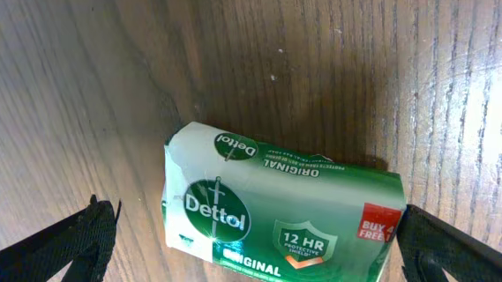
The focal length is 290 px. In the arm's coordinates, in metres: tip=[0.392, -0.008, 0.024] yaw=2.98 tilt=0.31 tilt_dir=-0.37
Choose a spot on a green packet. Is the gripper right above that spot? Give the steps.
Green packet: at (285, 215)
Where the gripper would land: (256, 225)
Gap right in the picture ~ 0.009 m
Gap up in the picture ~ 0.005 m
Picture right, in the arm's axes = (cos(yaw), sin(yaw)) = (cos(2.98), sin(2.98)) = (-0.987, 0.161)
Picture up, in the arm's axes = (-sin(yaw), cos(yaw)) = (-0.161, -0.987)
Move = gap right * picture right + gap up * picture up = 0.009 * (-0.987, 0.161) + 0.005 * (-0.161, -0.987) = (-0.010, -0.003) m
New position = tip + move = (0.392, -0.008) + (-0.010, -0.003) = (0.382, -0.011) m
Distance to move = sqrt((-0.010)**2 + (-0.003)**2) = 0.010 m
Lined up (within 0.02 m)? 0.010 < 0.02, so yes
